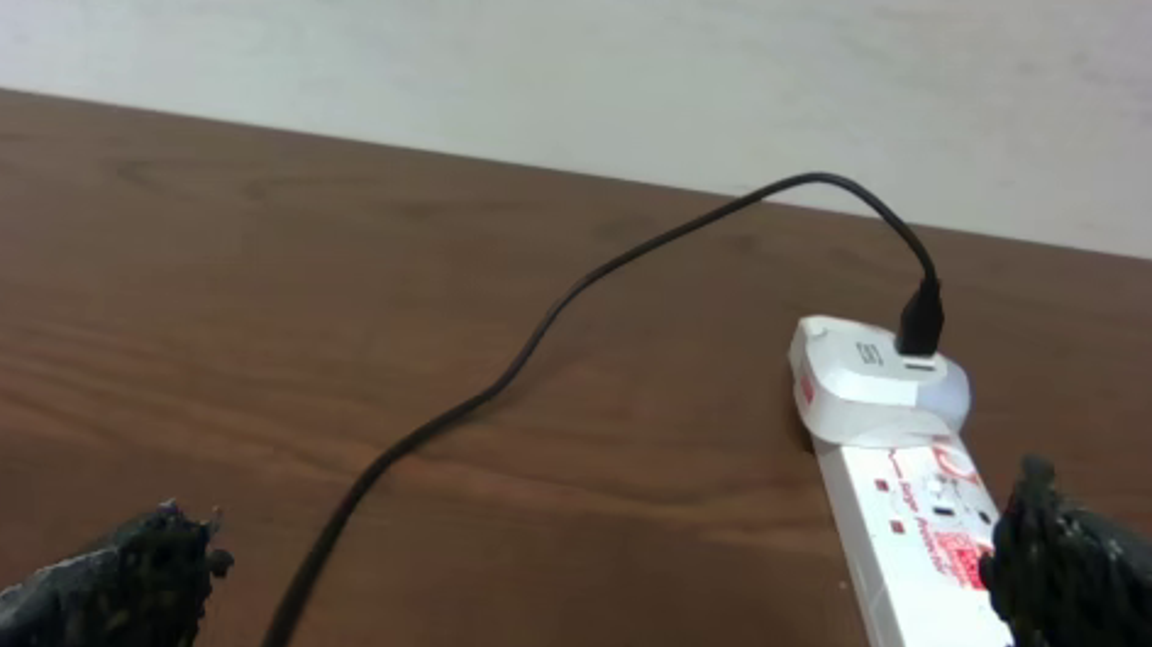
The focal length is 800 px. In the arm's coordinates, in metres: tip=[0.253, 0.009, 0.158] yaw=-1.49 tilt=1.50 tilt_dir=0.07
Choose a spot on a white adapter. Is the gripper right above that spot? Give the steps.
White adapter: pixel (882, 399)
Spot straight below the gripper: below the picture
Gap right in the picture ~ 0.136 m
Gap up in the picture ~ 0.197 m
Picture right, in the arm's axes = (cos(yaw), sin(yaw)) = (cos(-1.49), sin(-1.49)) = (0.081, -0.997)
Picture up, in the arm's axes = (-sin(yaw), cos(yaw)) = (0.997, 0.081)
Move = gap right * picture right + gap up * picture up = 0.136 * (0.081, -0.997) + 0.197 * (0.997, 0.081) = (0.207, -0.120) m
Target = tip + move = (0.253, 0.009) + (0.207, -0.120) = (0.460, -0.111) m
Length of the move = sqrt(0.207**2 + (-0.120)**2) = 0.239 m
Lined up (within 0.02 m)? 0.239 >= 0.02, so no
